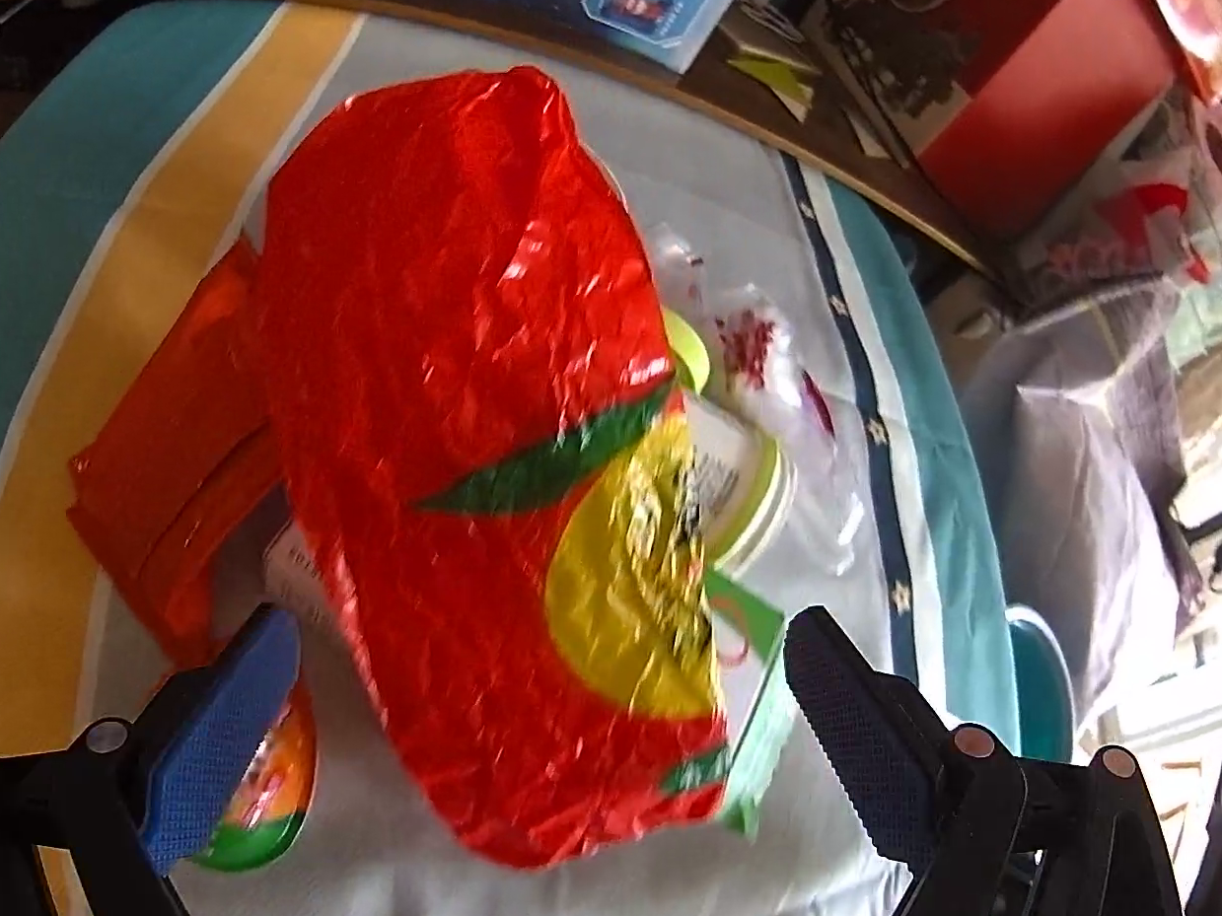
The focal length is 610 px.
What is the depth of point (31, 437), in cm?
14.7
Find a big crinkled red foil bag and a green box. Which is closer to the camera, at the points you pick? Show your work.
Big crinkled red foil bag: at (456, 418), depth ≈ 10.8 cm
Green box: at (753, 704), depth ≈ 16.3 cm
Depths: 10.8 < 16.3
Closer: big crinkled red foil bag
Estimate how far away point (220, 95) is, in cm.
23.6
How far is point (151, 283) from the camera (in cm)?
18.6
